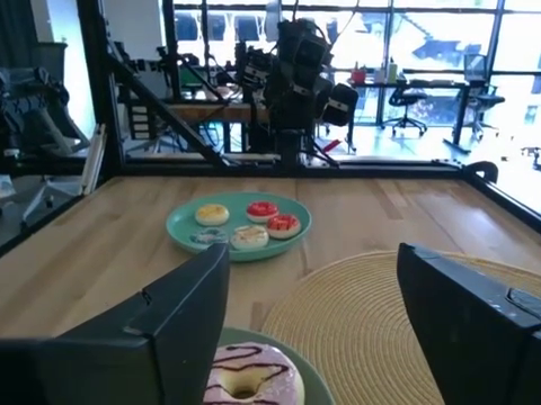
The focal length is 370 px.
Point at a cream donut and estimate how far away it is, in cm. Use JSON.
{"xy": [249, 237], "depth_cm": 46.0}
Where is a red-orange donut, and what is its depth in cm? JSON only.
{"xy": [262, 209], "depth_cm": 53.8}
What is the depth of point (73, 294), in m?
0.381
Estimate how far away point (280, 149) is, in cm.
74.1
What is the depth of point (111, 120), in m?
0.704
